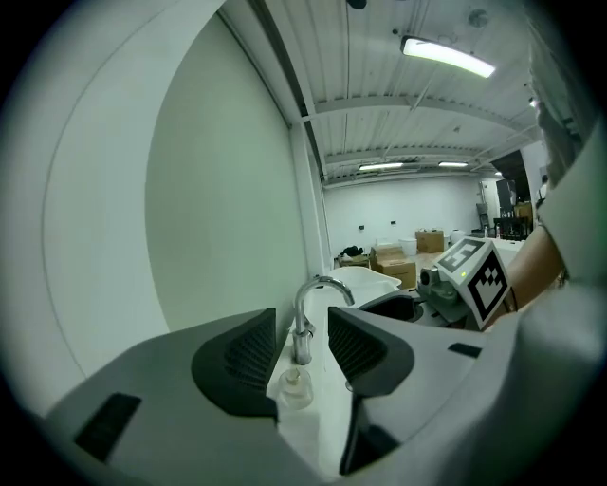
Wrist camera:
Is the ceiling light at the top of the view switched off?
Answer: No, it is lit.
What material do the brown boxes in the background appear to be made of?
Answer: The brown boxes appear to be made of cardboard.
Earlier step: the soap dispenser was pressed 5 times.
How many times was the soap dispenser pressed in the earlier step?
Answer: 5 times.
Looking at this photo, would you say point <377, 190> is nearer to the camera than point <314, 274>?
Answer: nope
How far does the tap at <303, 345> lie from the point of view of this shot (meters)? No need to be exact. Just the number.
Answer: 0.3
From the camera, how far is point <192, 143> (meters)? No need to be exact. Just the number.
Answer: 0.3
Quick one: how much further out is point <342, 214> than point <370, 134> (meters)? No need to be exact. Just the number.
Answer: 2.6
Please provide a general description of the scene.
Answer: A wide-angle view looks past two dark gripper fingers towards a curved metal tap and a small clear container on a white surface. To the right, a second device bearing black-and-white square markers is visible near a person's arm. Cardboard boxes stand in the background of a large white room with a ribbed ceiling and bright lights.
